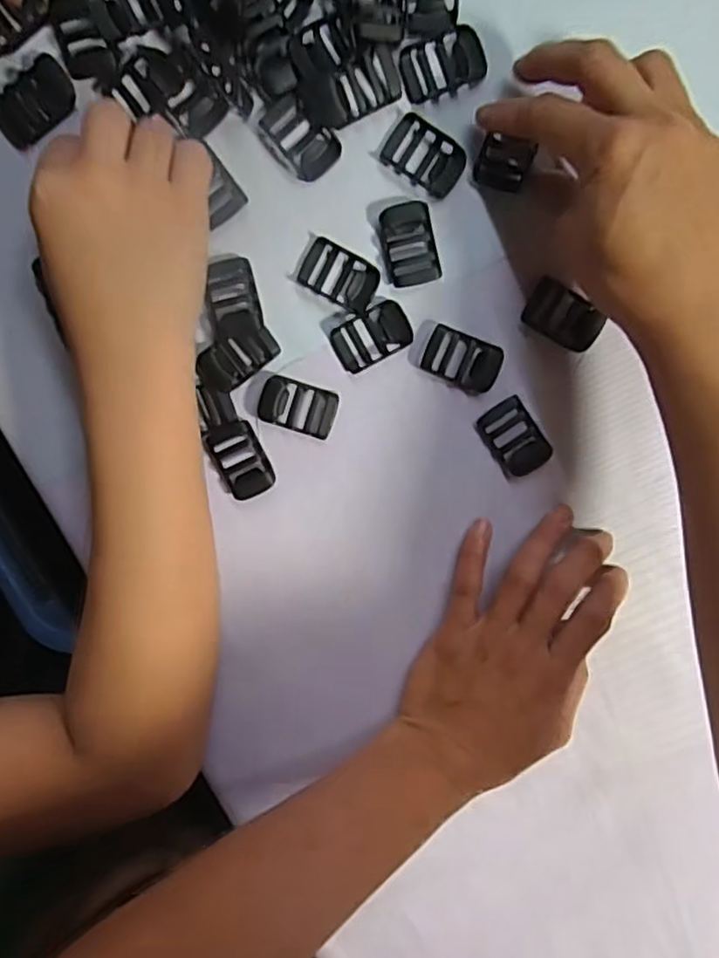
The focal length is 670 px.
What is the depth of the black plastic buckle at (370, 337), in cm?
33.6
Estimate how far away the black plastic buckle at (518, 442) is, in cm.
34.3
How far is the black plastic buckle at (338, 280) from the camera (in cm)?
33.3
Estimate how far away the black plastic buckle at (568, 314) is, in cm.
33.0
